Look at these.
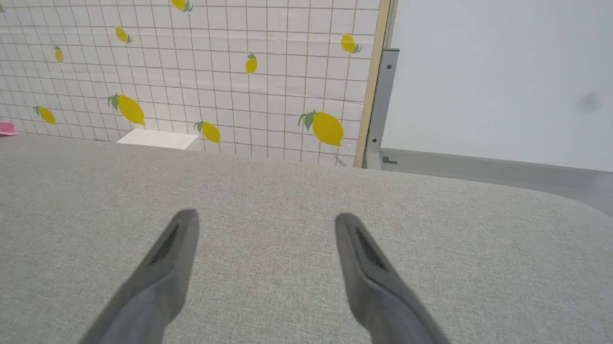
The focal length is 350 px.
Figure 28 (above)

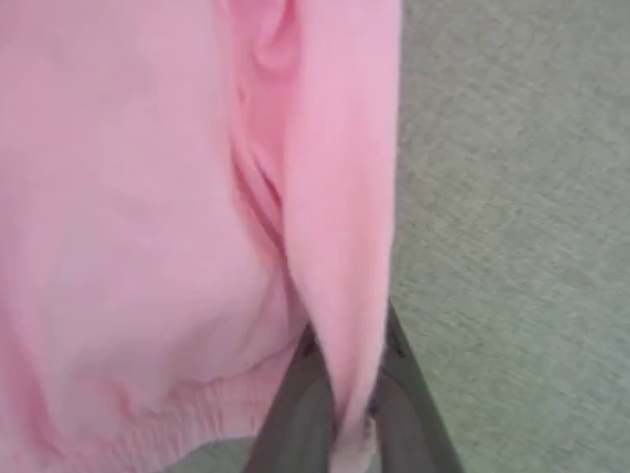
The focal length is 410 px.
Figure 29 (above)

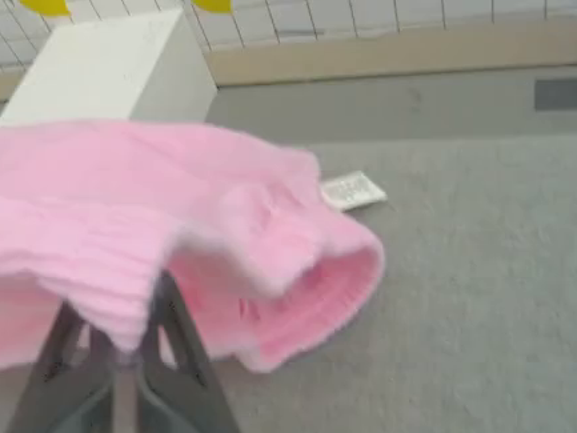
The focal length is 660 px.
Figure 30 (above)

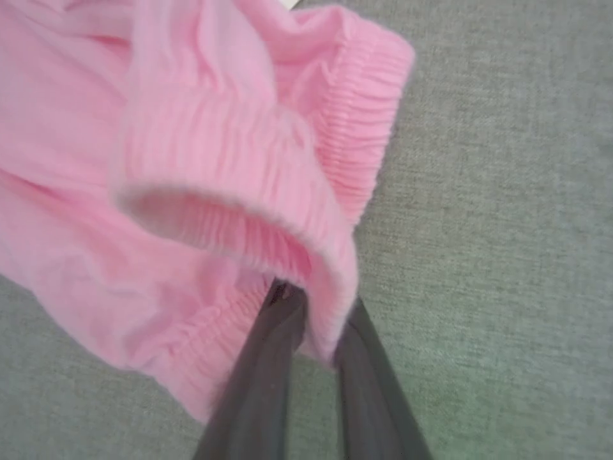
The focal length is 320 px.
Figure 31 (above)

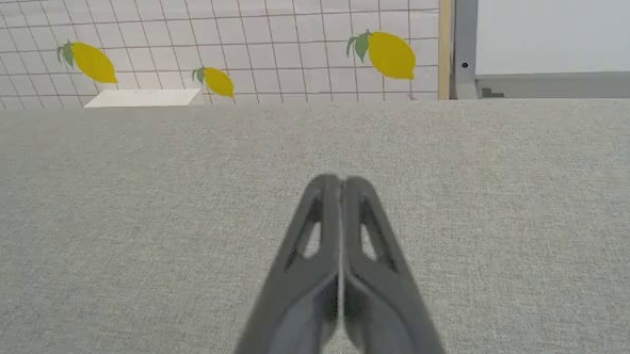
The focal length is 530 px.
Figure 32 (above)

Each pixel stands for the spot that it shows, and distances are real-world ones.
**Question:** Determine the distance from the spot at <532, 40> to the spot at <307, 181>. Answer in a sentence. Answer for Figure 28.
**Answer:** The spot at <532, 40> and the spot at <307, 181> are 74.5 cm apart.

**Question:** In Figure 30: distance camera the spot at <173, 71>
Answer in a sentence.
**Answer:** The z-distance from the camera to the spot at <173, 71> is 78.0 cm.

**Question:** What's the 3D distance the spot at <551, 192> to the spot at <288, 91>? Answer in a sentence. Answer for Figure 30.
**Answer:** In the real scene, the spot at <551, 192> and the spot at <288, 91> are separated by 59.0 cm, point to point.

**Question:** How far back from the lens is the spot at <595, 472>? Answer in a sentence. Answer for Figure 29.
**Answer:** The image puts the spot at <595, 472> at a depth of 10.0 cm.

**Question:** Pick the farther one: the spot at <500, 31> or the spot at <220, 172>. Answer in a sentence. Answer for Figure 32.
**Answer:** Between the spot at <500, 31> and the spot at <220, 172>, the greater distance from the camera belongs to the spot at <500, 31>.

